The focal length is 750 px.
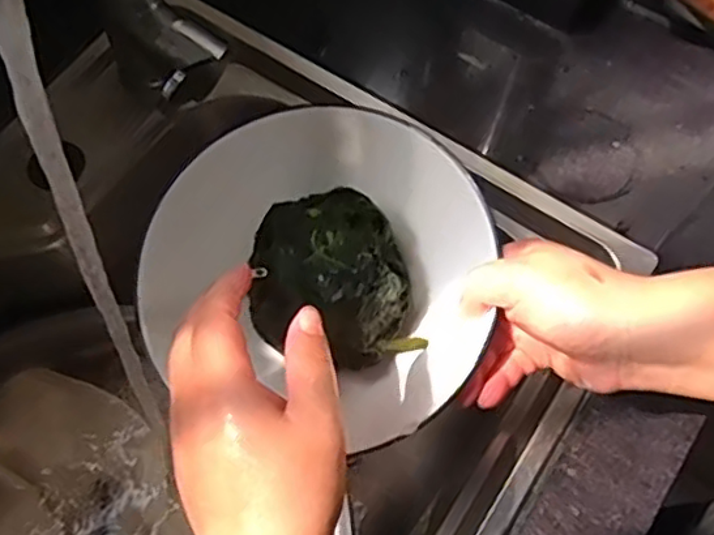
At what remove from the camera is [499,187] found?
1.720 ft

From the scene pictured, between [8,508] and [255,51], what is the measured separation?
37.3 cm

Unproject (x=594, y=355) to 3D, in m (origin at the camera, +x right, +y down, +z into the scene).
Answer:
(0.110, 0.041, 0.348)

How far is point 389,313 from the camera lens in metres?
0.403

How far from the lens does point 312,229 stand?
39.3cm

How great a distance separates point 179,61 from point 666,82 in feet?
1.172

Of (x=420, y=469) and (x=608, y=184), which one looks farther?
(x=420, y=469)

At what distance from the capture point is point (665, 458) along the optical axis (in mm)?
451

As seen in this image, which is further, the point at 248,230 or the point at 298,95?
the point at 298,95

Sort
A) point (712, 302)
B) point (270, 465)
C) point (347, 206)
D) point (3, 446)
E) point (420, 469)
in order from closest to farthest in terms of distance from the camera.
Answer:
1. point (270, 465)
2. point (712, 302)
3. point (347, 206)
4. point (3, 446)
5. point (420, 469)

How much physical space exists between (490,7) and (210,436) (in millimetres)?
451

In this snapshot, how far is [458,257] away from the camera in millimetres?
410

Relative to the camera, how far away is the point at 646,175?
0.535m

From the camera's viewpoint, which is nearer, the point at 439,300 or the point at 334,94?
the point at 439,300

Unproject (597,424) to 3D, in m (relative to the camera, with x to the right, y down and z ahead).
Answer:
(0.146, 0.096, 0.457)

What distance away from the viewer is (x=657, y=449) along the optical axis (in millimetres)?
455

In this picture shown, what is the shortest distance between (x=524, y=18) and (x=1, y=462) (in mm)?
509

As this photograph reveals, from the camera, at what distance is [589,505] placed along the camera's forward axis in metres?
0.440

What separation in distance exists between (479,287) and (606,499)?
0.549 feet

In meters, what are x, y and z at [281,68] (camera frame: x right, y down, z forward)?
(-0.057, -0.149, 0.565)

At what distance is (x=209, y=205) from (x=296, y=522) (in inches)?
8.18

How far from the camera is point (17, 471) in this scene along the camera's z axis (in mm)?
512

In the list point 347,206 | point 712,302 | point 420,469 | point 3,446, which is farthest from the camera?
point 420,469
